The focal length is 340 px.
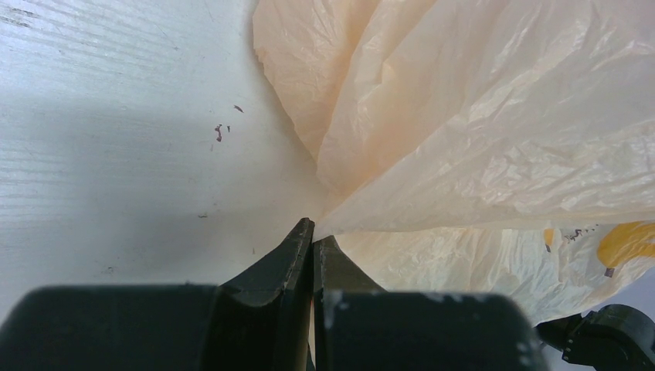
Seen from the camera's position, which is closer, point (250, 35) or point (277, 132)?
point (250, 35)

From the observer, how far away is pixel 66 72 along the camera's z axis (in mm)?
129

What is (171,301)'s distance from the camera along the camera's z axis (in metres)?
0.03

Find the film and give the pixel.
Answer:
(480, 146)

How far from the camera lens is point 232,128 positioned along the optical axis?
0.17 meters

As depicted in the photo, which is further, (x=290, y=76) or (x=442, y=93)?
(x=290, y=76)

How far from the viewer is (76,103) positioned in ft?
0.44

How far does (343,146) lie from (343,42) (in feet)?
0.19

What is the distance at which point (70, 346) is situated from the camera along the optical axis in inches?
1.15

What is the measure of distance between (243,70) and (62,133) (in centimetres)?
8.3

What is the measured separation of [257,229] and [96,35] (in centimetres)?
11.9

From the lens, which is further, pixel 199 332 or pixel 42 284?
pixel 42 284

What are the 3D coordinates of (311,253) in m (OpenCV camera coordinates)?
(-0.005, 0.021, 0.109)

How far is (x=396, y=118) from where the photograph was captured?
6.41 inches

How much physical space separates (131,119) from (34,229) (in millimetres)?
59

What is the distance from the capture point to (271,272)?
87mm

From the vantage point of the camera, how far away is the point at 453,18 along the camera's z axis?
0.15 metres

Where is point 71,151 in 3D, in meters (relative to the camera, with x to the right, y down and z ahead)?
(-0.104, -0.016, 0.136)
